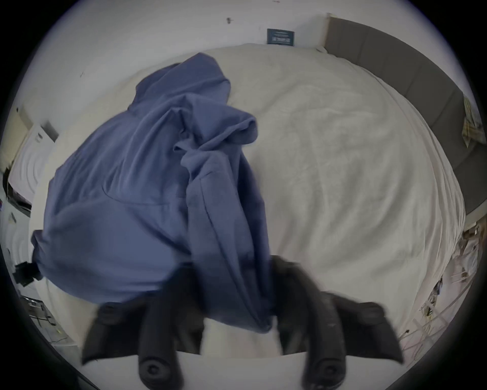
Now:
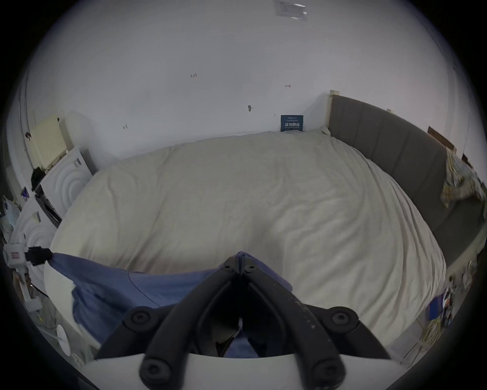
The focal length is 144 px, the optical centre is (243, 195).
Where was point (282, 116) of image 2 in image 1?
[269, 30]
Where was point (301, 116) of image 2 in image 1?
[292, 33]
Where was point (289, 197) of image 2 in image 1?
[295, 79]
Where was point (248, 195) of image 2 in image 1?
[234, 77]
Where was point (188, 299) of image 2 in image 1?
on the gripper
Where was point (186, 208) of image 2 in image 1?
hidden
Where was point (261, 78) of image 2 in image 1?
out of view
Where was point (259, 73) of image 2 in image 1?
out of view
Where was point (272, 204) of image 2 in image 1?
[272, 82]
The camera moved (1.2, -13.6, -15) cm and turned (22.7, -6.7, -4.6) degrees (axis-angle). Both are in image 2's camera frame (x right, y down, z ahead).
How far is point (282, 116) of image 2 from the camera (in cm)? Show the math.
Match in image 1: (269, 30)
Lens distortion: too large to triangulate
Depth by eye ≈ 90.4 cm
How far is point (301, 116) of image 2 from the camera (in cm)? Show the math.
Match in image 1: (292, 33)
Lens distortion: too large to triangulate
Depth by eye ≈ 90.3 cm
